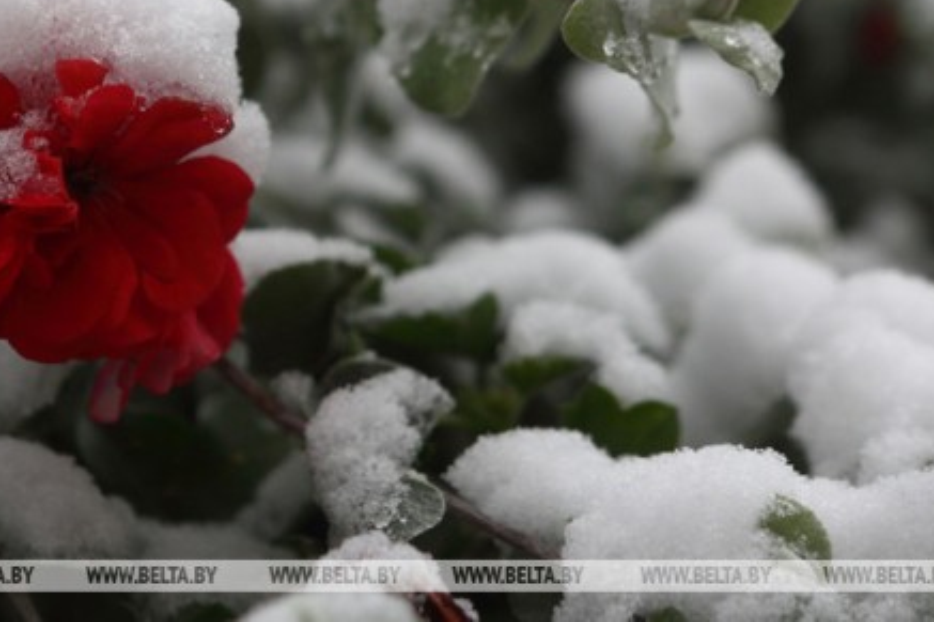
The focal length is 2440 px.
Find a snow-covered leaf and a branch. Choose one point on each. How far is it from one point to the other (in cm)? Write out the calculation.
Snow-covered leaf: pixel (464, 45), depth ≈ 36.9 cm
Branch: pixel (449, 494), depth ≈ 34.2 cm
Difference across the image ≈ 6.5 cm
Depth difference = 36.9 - 34.2 = 2.7 cm
Total distance = √(difference across the image² + depth difference²) = √(6.5² + 2.7²) = 7.0 cm
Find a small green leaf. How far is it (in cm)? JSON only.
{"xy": [620, 33], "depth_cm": 34.1}
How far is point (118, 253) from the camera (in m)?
0.32
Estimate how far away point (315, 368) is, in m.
0.38
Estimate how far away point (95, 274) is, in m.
0.32
